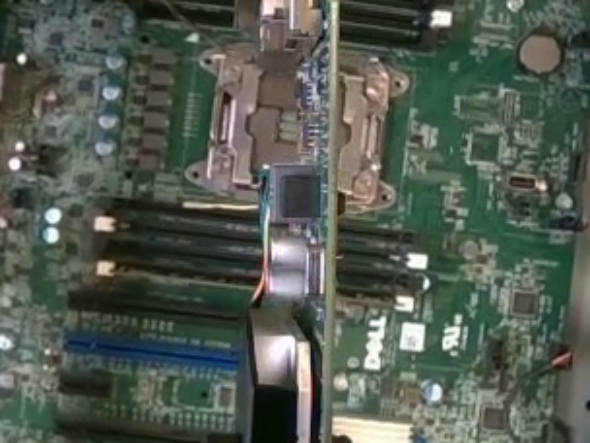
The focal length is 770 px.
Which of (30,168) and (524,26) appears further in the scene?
(524,26)

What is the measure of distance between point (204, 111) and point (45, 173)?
82 mm

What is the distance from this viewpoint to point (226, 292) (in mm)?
371

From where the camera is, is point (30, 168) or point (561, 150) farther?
point (561, 150)

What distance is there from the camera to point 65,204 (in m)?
0.364

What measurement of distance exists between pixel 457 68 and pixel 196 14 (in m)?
0.129

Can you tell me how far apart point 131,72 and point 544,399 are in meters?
0.258

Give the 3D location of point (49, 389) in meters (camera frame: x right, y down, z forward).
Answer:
(-0.120, 0.082, 0.364)

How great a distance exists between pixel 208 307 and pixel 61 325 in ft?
0.237

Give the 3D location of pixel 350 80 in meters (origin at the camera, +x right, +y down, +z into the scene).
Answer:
(0.026, -0.067, 0.371)

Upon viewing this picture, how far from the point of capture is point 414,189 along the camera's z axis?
1.249ft

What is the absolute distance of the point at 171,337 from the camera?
36.8 centimetres

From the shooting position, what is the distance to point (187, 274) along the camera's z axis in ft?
1.206

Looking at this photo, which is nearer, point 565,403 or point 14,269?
point 14,269

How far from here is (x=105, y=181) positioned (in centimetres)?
36.7

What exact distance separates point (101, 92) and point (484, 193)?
0.632 ft

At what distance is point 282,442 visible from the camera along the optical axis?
0.132 meters

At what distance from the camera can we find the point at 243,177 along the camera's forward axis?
1.203 ft

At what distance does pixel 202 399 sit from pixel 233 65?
6.40 inches

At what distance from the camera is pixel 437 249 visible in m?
0.383

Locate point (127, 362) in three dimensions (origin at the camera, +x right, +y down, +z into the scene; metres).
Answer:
(-0.082, 0.068, 0.366)
